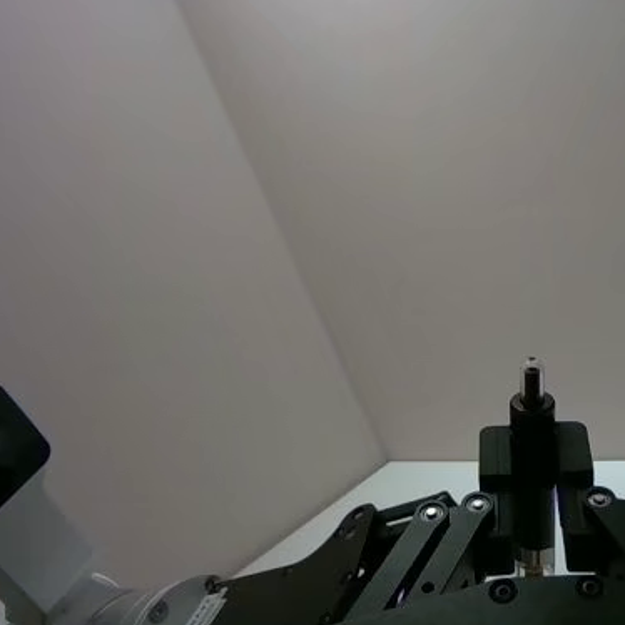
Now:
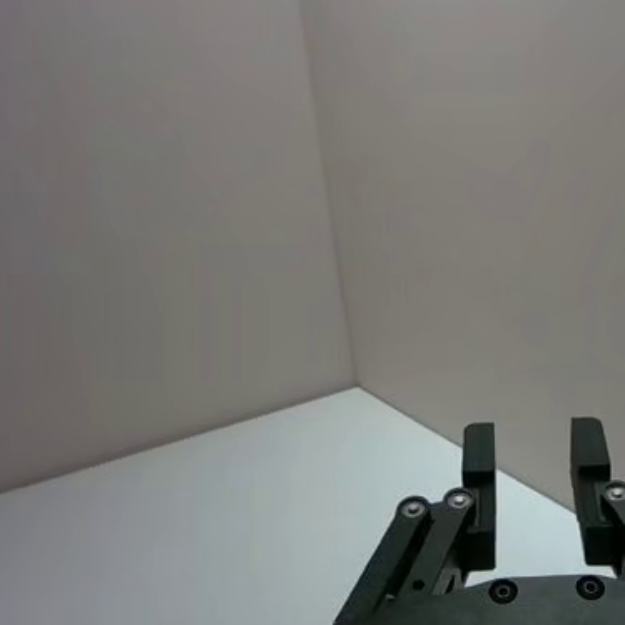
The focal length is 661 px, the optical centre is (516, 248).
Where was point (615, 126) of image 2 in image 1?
[575, 162]
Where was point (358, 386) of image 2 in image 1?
[391, 460]
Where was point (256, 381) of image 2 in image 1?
[308, 485]
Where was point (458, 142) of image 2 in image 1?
[444, 216]
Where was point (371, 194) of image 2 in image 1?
[366, 287]
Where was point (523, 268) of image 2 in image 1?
[530, 290]
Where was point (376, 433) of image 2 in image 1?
[434, 483]
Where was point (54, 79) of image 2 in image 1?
[74, 272]
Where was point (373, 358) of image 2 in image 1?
[402, 428]
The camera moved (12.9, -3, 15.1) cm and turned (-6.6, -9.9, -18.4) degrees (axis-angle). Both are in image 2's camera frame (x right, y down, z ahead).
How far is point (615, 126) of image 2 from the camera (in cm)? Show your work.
Match in image 1: (575, 162)
Lens distortion: small
Without the rotation = (575, 162) rotated by (6.6, 9.9, 18.4) degrees = (732, 123)
Parallax in x = 732 - 615 = 117 px
Pixels from centre = 732 - 516 = 216 px
Depth = (focal length * move right - pixels from centre * move ahead) / parallax = (661 * 12.9 - 216 * 15.1) / 117 = (8526.9 - 3261.6) / 117 = 5265.3 / 117 = 45.0 cm
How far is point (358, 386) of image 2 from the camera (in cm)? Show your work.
Match in image 1: (391, 460)
Lens distortion: small
Without the rotation = (391, 460) rotated by (6.6, 9.9, 18.4) degrees = (461, 346)
Parallax in x = 461 - 358 = 103 px
Pixels from centre = 461 - 516 = -55 px
Depth = (focal length * move right - pixels from centre * move ahead) / parallax = (661 * 12.9 - (-55) * 15.1) / 103 = (8526.9 - (-830.5)) / 103 = 9357.4 / 103 = 90.8 cm
